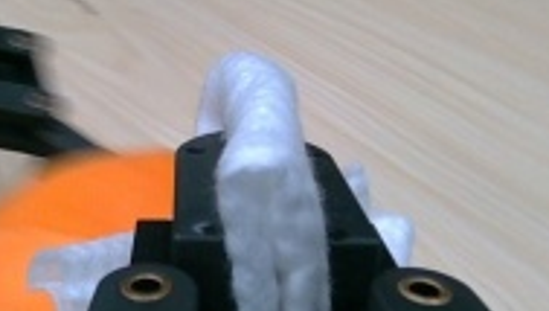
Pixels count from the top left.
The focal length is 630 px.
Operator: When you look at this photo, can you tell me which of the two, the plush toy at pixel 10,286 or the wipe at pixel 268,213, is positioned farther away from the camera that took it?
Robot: the plush toy
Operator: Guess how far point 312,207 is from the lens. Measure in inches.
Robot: 3.2 inches
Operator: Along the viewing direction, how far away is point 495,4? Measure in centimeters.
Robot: 41.3 centimeters
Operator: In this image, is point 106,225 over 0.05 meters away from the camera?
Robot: yes
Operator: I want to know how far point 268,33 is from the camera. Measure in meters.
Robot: 0.384 meters
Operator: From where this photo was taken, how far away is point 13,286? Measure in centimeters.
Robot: 10.2 centimeters
